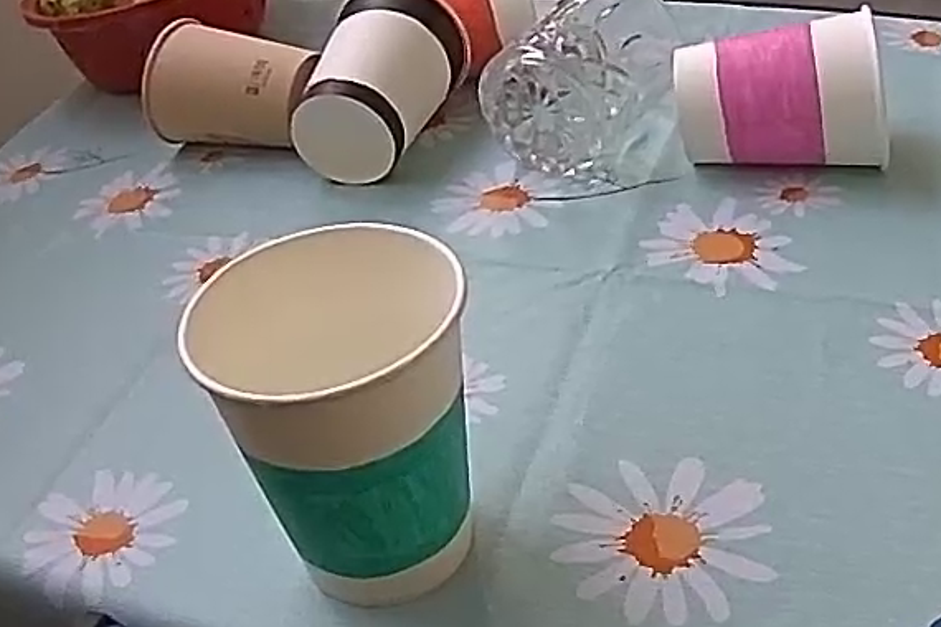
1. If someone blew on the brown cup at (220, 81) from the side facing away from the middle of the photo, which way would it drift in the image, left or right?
right
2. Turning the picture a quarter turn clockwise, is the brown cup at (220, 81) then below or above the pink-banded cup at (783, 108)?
above
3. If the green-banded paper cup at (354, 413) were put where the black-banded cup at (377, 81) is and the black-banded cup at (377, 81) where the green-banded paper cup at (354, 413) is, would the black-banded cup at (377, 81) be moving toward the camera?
yes
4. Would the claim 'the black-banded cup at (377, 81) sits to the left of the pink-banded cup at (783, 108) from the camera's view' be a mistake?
no
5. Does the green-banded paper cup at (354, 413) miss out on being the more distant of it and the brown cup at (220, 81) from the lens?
yes
